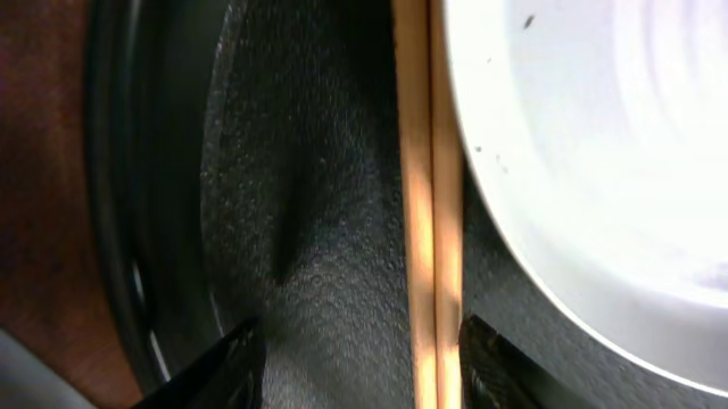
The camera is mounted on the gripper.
Operator: The spot at pixel (644, 310) and the spot at pixel (629, 390): which of them is farther from the lens?
Robot: the spot at pixel (629, 390)
Operator: Let me know the depth of the chopsticks at (432, 227).
Robot: 9.4 cm
Operator: Which is more close to camera, the plate at (592, 170) or the spot at pixel (346, 394)?
Robot: the plate at (592, 170)
Operator: Depth reading at the spot at pixel (40, 348)?
Robot: 13.1 cm
Operator: What is the distance between the camera and the spot at pixel (148, 233)?
Robot: 10.6 cm
